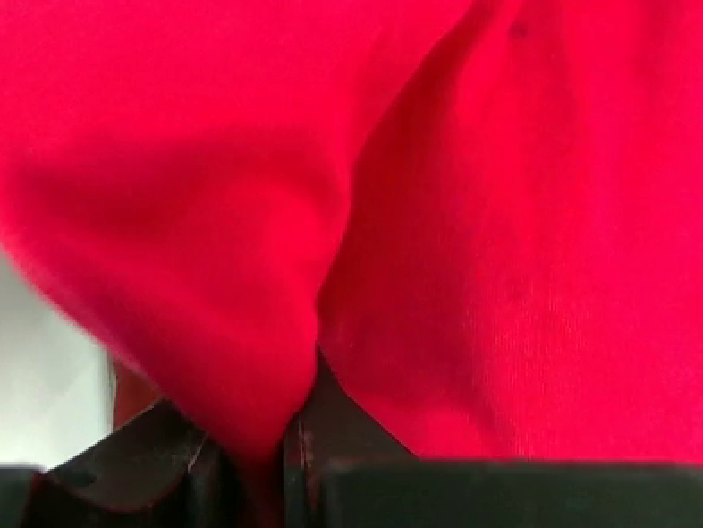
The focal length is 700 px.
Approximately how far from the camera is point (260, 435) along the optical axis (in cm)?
9.5

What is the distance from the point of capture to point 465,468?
0.035 metres

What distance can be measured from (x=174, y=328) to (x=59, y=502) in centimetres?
5.7

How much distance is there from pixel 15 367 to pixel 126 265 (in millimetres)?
184

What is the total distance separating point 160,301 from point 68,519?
0.187ft

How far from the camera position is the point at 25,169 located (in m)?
0.094

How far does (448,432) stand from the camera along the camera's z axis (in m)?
0.155

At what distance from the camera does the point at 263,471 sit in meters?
0.096

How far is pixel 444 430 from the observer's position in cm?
15.5

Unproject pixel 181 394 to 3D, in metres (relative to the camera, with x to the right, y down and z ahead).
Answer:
(-0.023, 0.018, 0.094)

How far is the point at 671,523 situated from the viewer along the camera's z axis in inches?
1.33

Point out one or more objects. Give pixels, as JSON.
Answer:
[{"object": "red shirt", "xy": [197, 255]}]

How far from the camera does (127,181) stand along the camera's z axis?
100 millimetres

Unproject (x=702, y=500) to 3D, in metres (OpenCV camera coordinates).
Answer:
(0.017, 0.011, 0.035)
